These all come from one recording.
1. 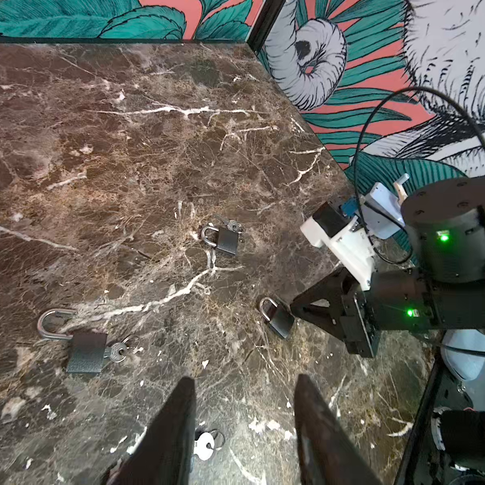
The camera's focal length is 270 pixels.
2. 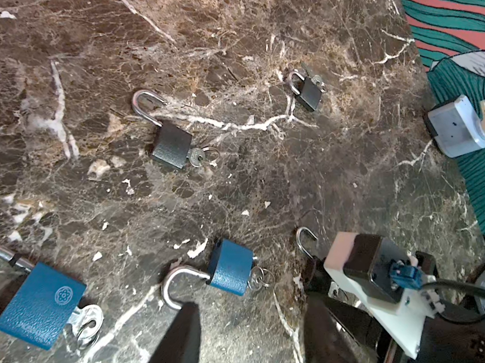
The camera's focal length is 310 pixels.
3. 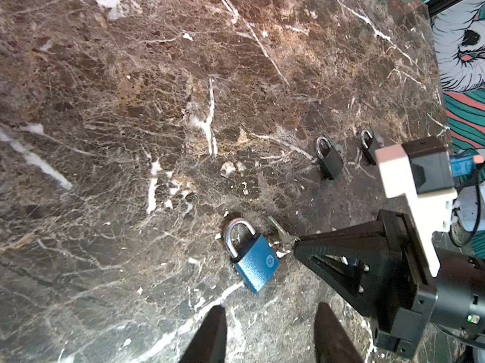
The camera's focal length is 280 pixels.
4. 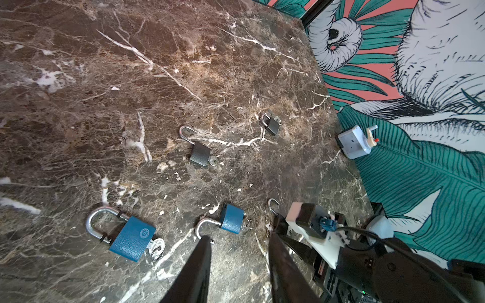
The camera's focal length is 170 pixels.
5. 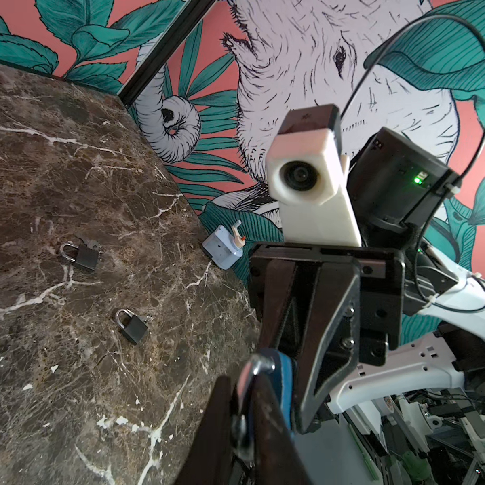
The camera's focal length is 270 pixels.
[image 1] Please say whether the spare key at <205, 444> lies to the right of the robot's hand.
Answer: No
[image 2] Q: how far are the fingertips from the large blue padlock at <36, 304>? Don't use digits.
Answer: One hundred sixty-five millimetres
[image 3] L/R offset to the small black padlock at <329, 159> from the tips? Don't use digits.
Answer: Right by eighty-two millimetres
